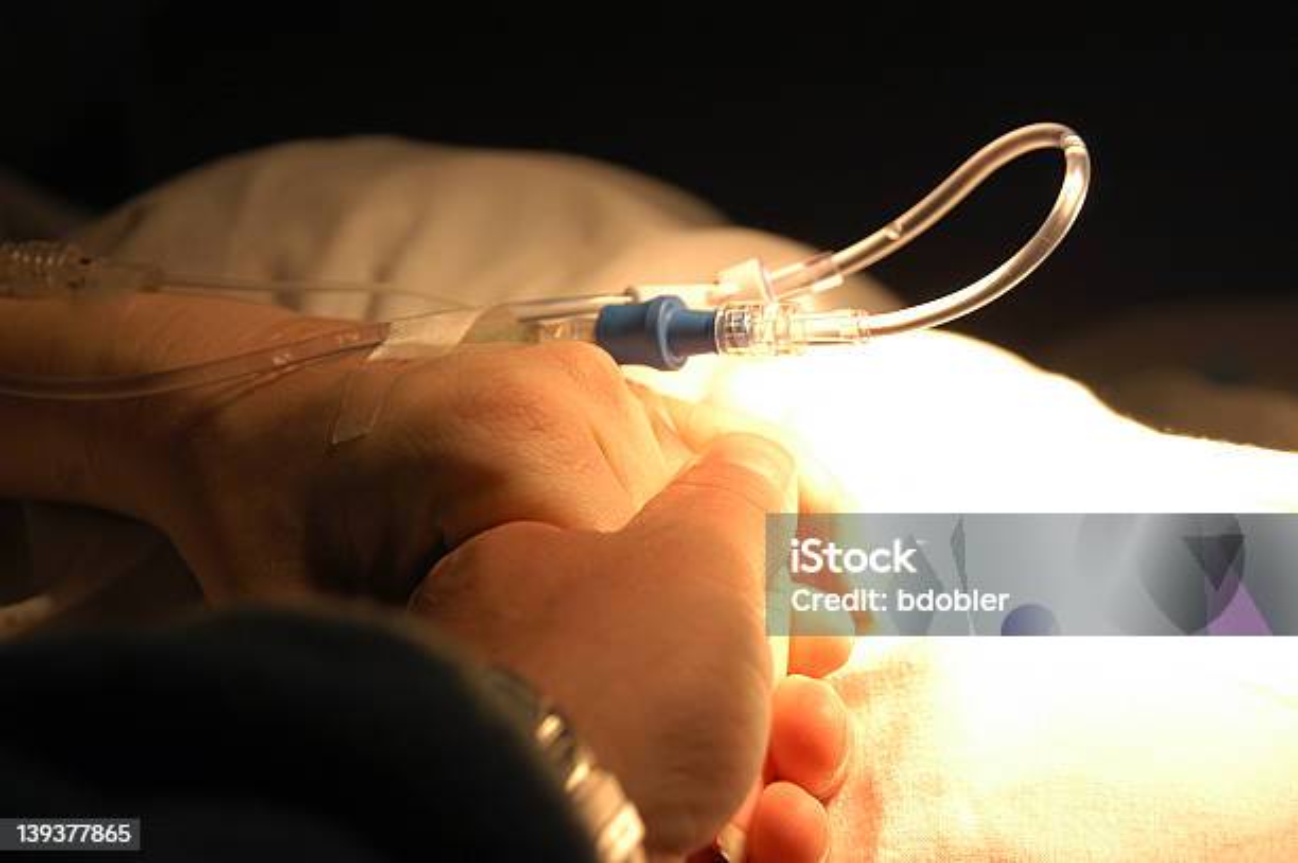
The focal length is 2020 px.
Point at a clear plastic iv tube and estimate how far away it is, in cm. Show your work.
Position in the image: (927, 217)
Opposite edges: (809, 319), (1089, 157)
Apparent span = sqrt((1089 - 809)**2 + (319 - 157)**2) = 323 px
True span ~ 7.5 cm
Depth = focal length * true span / apparent span = 2020 * 7.5 / 323 = 46.9 cm
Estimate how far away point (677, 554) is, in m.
0.38
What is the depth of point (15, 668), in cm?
30.4
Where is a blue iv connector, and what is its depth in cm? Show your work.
Position in the image: (656, 333)
Opposite edges: (597, 331), (715, 333)
Apparent span = sqrt((715 - 597)**2 + (333 - 331)**2) = 118 px
True span ~ 2.7 cm
Depth = focal length * true span / apparent span = 2020 * 2.7 / 118 = 46.2 cm
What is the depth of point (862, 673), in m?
0.44
